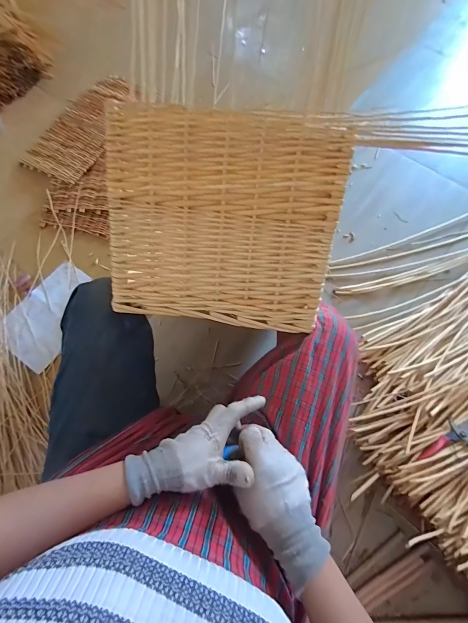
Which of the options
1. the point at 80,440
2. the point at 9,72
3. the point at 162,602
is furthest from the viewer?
the point at 9,72

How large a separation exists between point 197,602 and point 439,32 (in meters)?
1.99

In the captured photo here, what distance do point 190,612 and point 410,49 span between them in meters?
1.85

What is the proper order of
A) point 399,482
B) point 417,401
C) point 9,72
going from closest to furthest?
point 399,482 → point 417,401 → point 9,72

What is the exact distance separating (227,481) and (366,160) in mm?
1207

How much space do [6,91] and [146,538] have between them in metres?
1.70

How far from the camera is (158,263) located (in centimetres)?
48.2

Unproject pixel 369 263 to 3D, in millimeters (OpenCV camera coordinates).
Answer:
(435, -154, 1005)

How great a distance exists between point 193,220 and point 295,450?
14.09 inches

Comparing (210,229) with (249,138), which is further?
(210,229)

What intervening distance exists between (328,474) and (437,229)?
0.92m

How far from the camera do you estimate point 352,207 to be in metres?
1.07

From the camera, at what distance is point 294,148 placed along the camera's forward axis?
412mm

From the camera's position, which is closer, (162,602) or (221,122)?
(162,602)

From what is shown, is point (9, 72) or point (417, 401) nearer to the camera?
point (417, 401)

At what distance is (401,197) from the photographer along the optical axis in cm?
108.9

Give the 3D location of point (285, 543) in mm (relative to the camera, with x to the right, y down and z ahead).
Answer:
(57, 258, 348)

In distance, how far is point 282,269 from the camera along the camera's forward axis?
0.47m

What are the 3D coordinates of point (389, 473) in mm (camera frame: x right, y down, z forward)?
(354, 369, 715)

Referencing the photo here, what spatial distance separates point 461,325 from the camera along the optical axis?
0.86 metres

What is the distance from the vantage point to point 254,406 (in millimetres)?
444

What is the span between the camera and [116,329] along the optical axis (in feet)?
1.68

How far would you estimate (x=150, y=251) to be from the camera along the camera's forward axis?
0.48 meters
